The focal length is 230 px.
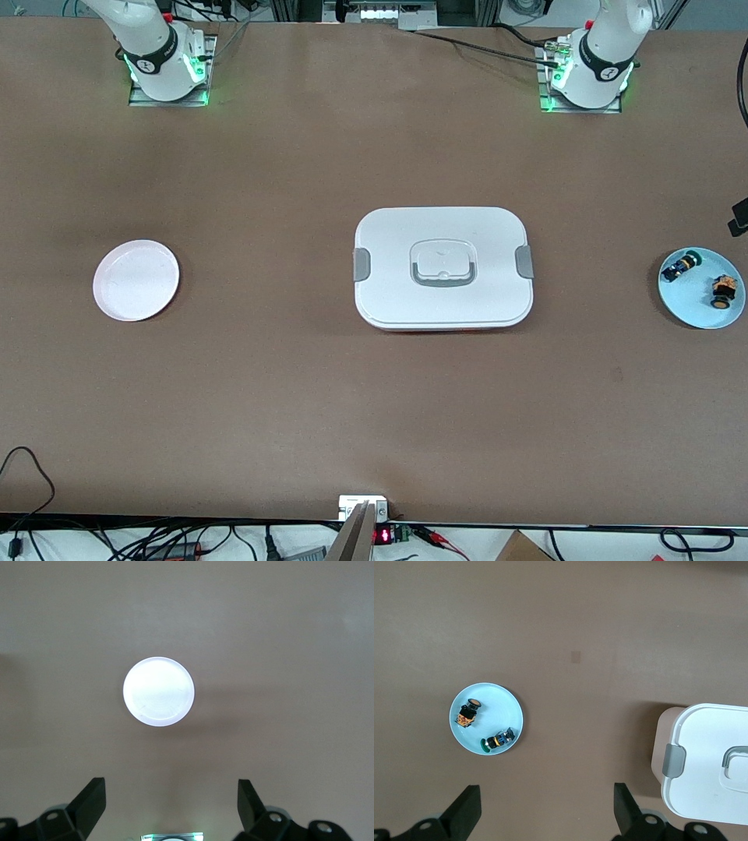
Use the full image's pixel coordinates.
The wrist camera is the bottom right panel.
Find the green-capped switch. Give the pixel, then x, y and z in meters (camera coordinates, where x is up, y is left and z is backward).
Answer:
(498, 741), at (-0.093, 0.158, -0.552)

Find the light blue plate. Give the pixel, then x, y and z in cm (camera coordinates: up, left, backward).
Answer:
(505, 707), at (-1.1, 14.5, -57.8)

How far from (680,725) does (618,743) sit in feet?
0.62

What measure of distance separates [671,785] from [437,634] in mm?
632

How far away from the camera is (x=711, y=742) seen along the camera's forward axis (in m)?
0.43

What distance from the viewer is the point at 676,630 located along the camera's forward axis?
554 mm

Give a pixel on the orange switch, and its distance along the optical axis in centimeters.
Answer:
(468,714), 55.4 centimeters

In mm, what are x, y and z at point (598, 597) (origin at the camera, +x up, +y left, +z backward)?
(257, -87, -545)

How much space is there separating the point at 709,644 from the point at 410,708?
2.534ft

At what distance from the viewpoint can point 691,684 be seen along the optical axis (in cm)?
56.9

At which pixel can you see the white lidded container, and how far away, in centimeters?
[710, 762], 43.8 centimeters

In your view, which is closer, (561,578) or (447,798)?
(561,578)

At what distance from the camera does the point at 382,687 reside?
574mm

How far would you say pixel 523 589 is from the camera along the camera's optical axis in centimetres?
54.3

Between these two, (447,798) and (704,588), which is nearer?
(704,588)

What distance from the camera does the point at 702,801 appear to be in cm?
44.8

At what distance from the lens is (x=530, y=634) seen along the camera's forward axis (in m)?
0.56

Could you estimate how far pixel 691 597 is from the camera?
0.54 m

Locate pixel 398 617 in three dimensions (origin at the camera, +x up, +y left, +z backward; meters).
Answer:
(0.213, 0.405, -0.553)

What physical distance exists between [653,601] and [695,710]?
0.951ft
